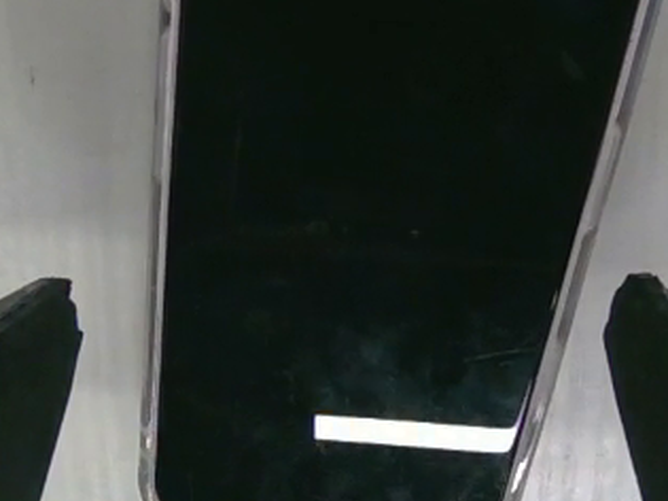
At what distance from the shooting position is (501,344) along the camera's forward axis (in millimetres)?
171

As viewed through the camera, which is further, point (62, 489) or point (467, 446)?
point (62, 489)

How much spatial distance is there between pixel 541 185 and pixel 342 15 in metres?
0.04

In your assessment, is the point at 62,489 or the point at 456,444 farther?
the point at 62,489

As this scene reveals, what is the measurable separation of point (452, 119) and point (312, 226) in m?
0.03

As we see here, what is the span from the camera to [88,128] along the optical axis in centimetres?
17.0

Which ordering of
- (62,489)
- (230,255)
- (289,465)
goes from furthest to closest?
(62,489), (289,465), (230,255)

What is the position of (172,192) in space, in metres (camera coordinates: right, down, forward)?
(-0.029, -0.011, 0.164)

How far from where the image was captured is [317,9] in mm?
146

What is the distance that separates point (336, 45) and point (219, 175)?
0.104ft

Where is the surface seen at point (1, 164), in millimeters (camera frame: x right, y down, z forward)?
(-64, -17, 175)

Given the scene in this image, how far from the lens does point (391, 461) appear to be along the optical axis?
18.6 centimetres

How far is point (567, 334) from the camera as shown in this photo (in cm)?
17.2

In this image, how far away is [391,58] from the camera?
148 mm

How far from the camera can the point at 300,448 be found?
187 mm

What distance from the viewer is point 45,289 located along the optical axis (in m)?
0.14

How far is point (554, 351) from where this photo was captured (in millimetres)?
172

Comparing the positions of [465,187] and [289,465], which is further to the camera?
[289,465]

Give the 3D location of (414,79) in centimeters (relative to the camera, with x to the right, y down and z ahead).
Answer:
(1.3, -2.8, 15.0)

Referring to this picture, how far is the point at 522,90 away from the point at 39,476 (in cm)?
9.6

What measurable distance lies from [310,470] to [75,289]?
60 mm

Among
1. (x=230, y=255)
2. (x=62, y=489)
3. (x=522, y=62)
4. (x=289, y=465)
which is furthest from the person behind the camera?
(x=62, y=489)

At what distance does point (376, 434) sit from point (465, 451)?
0.02 meters
